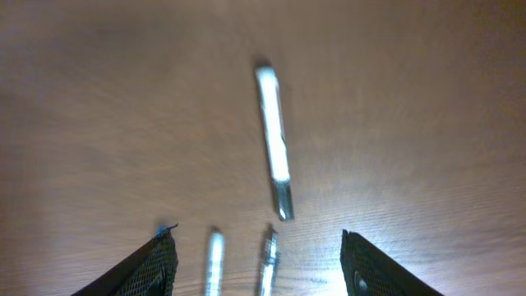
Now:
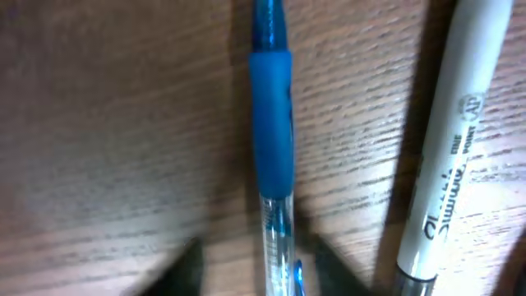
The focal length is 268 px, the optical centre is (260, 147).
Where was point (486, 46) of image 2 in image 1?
[216, 248]
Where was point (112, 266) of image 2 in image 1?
out of view
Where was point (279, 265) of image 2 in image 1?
out of view
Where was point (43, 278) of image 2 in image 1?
out of view
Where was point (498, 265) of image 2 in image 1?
out of view
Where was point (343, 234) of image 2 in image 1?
out of view
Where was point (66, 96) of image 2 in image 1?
[94, 243]
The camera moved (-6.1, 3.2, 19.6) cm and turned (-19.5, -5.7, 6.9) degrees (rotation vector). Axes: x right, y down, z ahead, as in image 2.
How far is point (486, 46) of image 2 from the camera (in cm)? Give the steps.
In image 1: (216, 248)
Lens distortion: small
Without the rotation = (216, 248) rotated by (19.5, 5.7, -6.9) degrees = (251, 155)
Parallax in x = 251 - 486 = -235 px
Pixels from centre = 251 - 260 = -9 px
Depth = (focal length · move right - pixels from centre · move ahead) / parallax = (268 · (-6.1) - (-9) · 19.6) / (-235) = (-1634.8 - (-176.4)) / (-235) = -1458.4 / (-235) = 6.2 cm
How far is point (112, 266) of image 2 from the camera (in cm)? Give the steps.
In image 1: out of view, so can't triangulate
Estimated depth ≈ 10.9 cm
